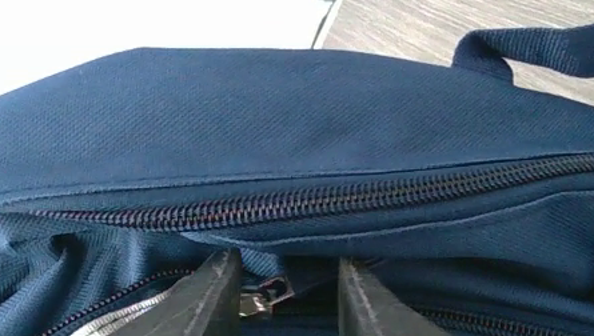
Camera-to-surface at (442, 327) range (centimeters)? Format: JSON
Answer: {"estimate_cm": 13.7}
I want to know how far the surface at (375, 228) is from the camera. Answer in centimeters. Format: JSON
Answer: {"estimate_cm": 13.1}
Compared with the surface at (63, 14), is the surface at (88, 219) farther from the camera? Format: JSON
Answer: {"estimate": false}
Work out how far the surface at (471, 212) is from the camera's viewpoint. Answer in centimeters. Format: JSON
Answer: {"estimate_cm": 13.5}
Please tell me the depth of the surface at (294, 86) as seen from the camera. Answer in centimeters. Format: JSON
Answer: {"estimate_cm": 15.0}
Find the distance between the surface at (86, 114) and the camera. Answer in centimeters. Format: JSON
Answer: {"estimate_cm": 14.1}
Please give distance of the surface at (88, 219) from the surface at (442, 327). Answer in centimeters. Format: JSON
Answer: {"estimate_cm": 8.6}
